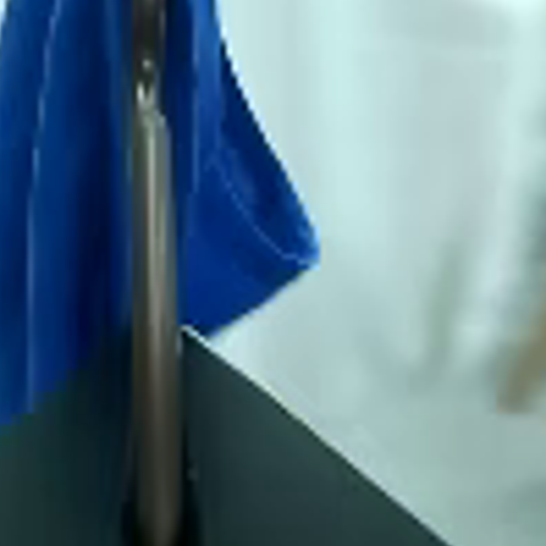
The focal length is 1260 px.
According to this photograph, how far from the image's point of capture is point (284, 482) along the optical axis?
0.381 feet

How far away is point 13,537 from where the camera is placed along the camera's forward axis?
0.112m

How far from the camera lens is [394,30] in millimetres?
834

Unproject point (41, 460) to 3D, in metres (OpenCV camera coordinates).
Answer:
(-0.023, 0.019, 0.126)

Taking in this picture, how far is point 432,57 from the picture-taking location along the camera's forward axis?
33.32 inches

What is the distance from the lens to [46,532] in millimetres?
116

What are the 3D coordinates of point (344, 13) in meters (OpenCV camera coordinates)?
(0.046, -0.169, 0.823)

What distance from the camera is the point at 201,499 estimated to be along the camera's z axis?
0.115m

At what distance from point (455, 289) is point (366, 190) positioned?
0.349 ft

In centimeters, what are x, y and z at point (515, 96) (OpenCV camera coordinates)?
(16.3, -12.0, 87.1)

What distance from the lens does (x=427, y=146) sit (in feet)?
2.857

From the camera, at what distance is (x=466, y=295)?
3.036 ft

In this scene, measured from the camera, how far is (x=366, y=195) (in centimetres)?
87.4

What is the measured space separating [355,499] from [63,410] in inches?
1.42
